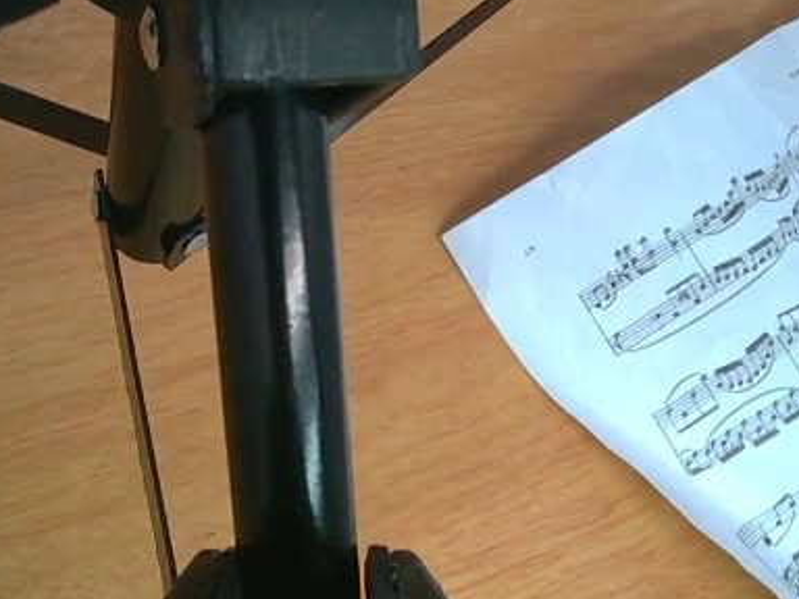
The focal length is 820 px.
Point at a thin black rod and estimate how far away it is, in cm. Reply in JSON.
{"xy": [265, 144], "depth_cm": 8.2}
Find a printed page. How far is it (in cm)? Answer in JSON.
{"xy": [733, 290], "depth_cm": 26.9}
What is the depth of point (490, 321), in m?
0.267
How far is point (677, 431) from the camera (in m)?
0.262
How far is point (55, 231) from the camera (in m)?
0.239
